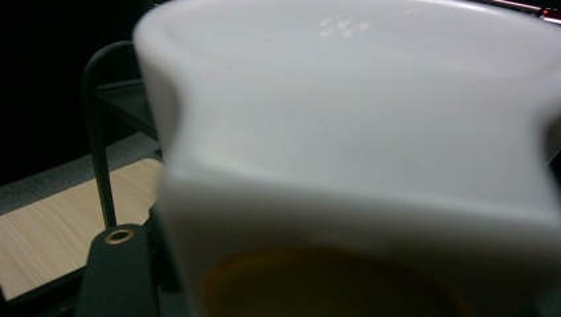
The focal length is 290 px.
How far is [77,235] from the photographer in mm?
442

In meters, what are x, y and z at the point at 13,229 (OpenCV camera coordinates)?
(-0.401, 0.107, 0.430)

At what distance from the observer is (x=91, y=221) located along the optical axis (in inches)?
18.51

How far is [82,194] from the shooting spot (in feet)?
1.703

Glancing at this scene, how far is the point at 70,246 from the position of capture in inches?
16.69

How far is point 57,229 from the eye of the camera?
1.460 ft

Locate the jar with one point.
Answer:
(357, 152)

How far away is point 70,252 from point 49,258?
0.080 ft

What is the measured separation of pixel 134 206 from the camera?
0.520m

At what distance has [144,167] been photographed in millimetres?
633

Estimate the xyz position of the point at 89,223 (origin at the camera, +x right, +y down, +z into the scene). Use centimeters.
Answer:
(-31.1, 10.7, 46.6)

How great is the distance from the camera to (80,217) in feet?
1.551
